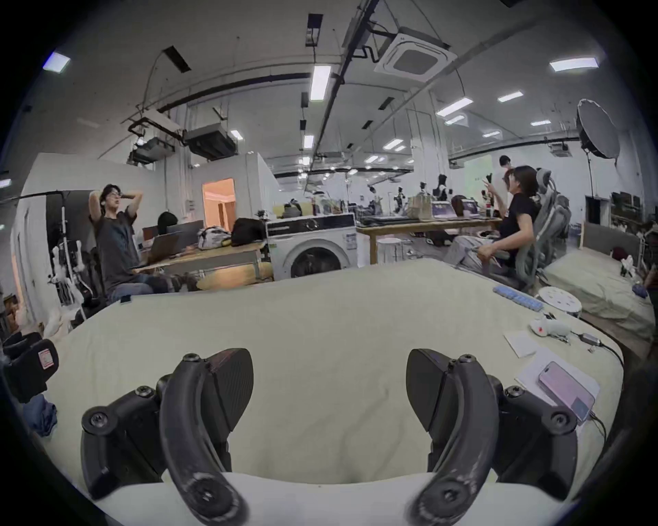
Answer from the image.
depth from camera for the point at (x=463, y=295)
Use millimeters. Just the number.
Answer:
565
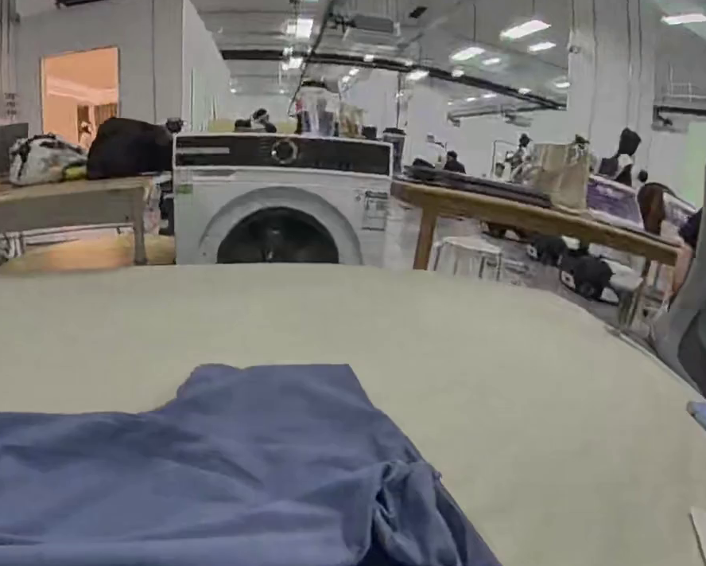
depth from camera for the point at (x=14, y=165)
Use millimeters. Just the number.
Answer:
1044
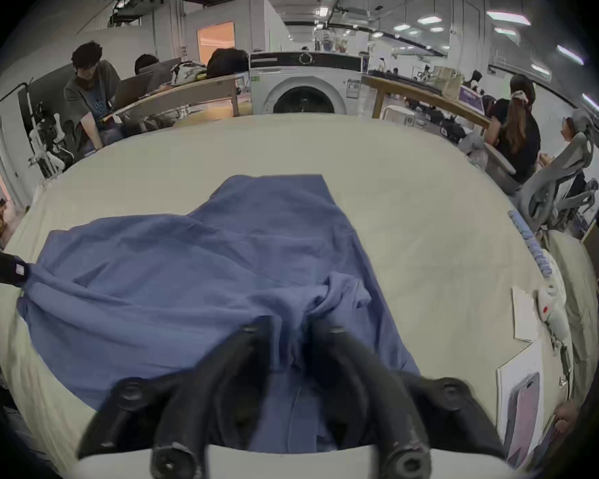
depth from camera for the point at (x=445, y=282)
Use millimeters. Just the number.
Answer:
192
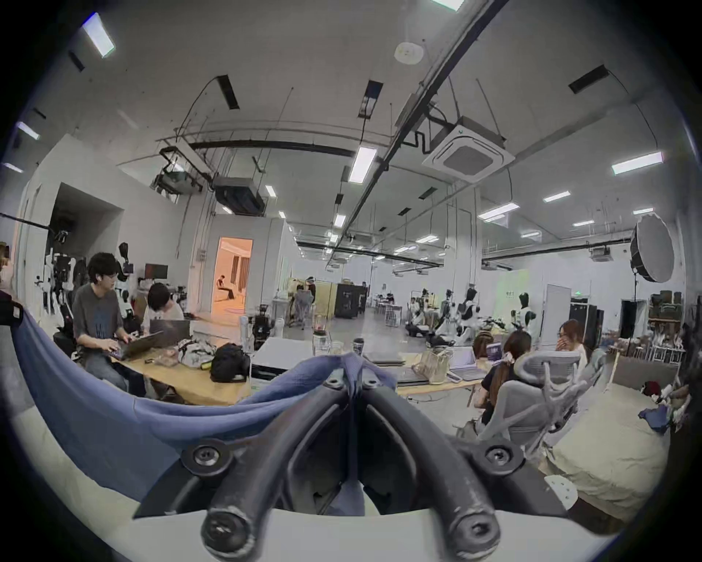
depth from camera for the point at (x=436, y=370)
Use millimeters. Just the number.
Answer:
1195
